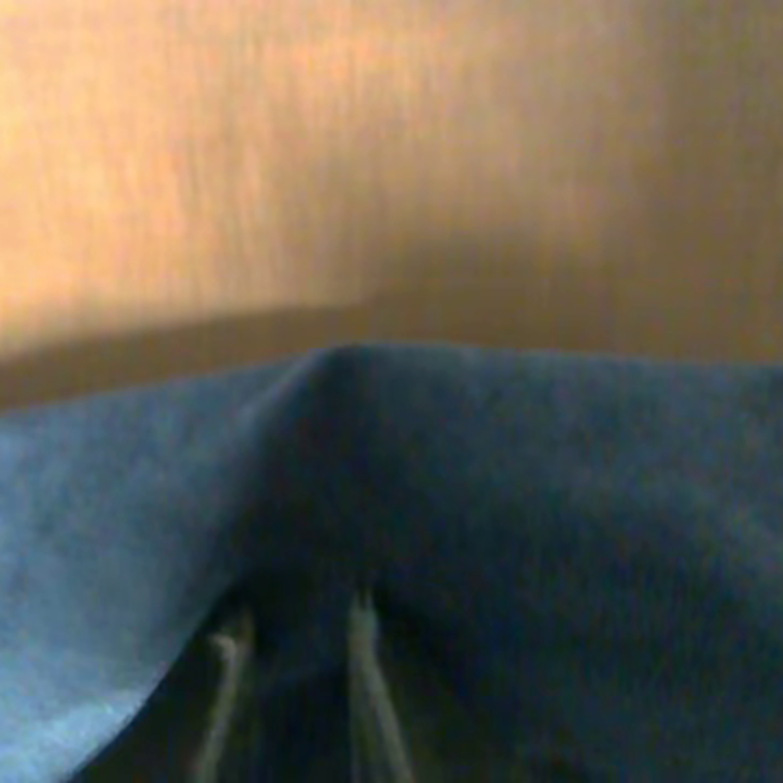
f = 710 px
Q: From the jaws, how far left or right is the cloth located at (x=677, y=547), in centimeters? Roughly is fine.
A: right: 5
